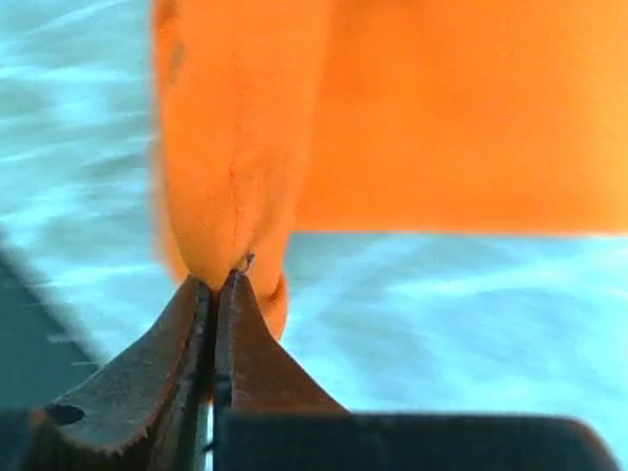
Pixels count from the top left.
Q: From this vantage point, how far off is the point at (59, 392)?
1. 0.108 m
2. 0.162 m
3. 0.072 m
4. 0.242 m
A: 4. 0.242 m
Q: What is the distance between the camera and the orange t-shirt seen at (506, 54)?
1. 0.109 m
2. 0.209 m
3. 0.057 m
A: 2. 0.209 m
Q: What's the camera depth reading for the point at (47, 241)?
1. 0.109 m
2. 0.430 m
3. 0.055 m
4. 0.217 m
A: 4. 0.217 m
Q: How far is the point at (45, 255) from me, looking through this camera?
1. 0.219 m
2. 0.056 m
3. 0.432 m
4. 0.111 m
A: 1. 0.219 m
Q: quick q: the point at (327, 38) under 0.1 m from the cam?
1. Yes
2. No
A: 2. No
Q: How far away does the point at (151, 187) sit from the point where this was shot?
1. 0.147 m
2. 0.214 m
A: 2. 0.214 m
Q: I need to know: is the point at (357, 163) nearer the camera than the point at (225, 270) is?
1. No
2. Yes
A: 1. No
